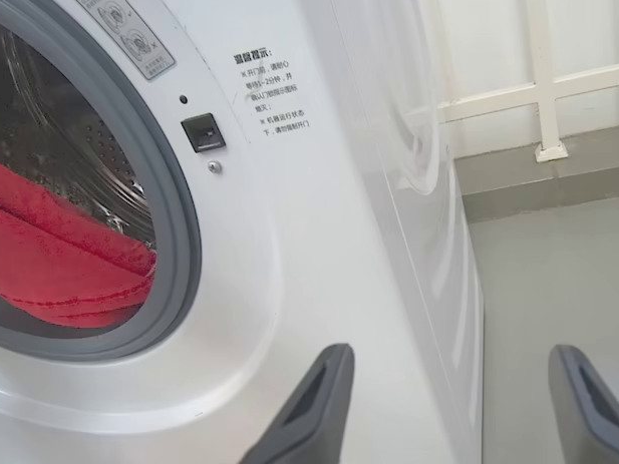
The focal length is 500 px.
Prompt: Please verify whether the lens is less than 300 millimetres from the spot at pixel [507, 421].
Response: no

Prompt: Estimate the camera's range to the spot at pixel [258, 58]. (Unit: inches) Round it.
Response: Its depth is about 11 inches.

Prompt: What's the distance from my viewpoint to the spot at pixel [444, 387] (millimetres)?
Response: Estimated at 385 millimetres.

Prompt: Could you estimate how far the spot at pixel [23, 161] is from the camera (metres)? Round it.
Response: I'd say 0.67 metres.

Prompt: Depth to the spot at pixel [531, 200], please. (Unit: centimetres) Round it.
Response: The camera is 93 centimetres from the spot at pixel [531, 200].

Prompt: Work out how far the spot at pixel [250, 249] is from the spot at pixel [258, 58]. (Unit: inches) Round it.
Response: 5 inches or so.

